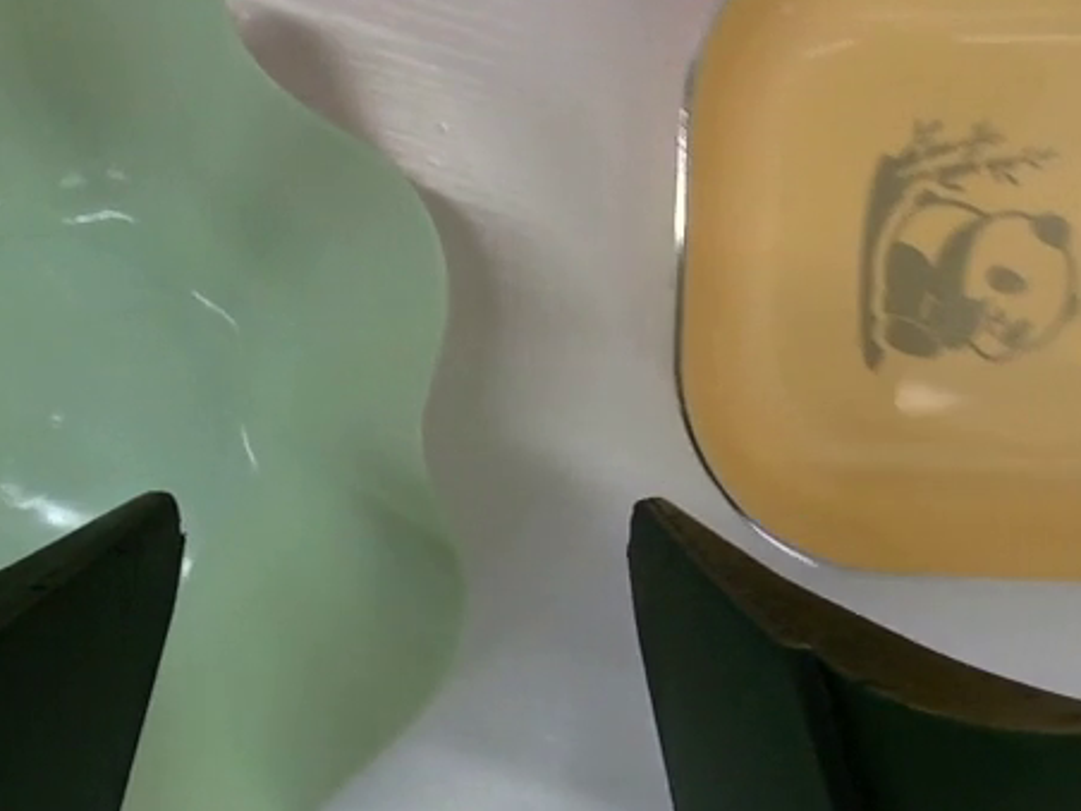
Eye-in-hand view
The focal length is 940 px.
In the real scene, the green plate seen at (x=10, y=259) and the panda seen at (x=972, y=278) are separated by 9.2 inches, point to point.
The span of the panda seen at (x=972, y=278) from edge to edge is 1.8 inches.
